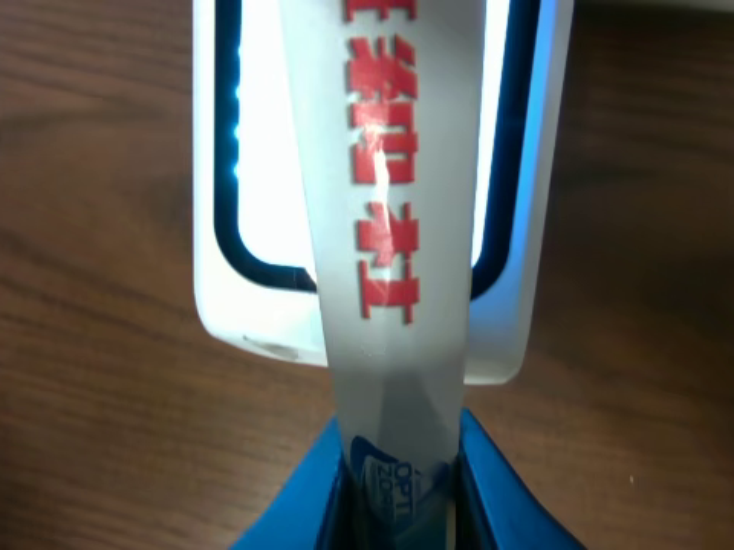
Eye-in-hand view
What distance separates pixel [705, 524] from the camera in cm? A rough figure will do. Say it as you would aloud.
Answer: sixteen centimetres
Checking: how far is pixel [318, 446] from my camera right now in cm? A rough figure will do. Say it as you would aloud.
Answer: eight centimetres
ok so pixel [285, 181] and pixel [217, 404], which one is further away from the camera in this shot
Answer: pixel [217, 404]
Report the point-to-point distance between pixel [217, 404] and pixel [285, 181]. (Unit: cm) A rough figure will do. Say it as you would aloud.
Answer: eleven centimetres
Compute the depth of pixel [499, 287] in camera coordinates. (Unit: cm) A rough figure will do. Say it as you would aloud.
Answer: eleven centimetres
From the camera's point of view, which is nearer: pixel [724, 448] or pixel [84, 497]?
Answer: pixel [724, 448]
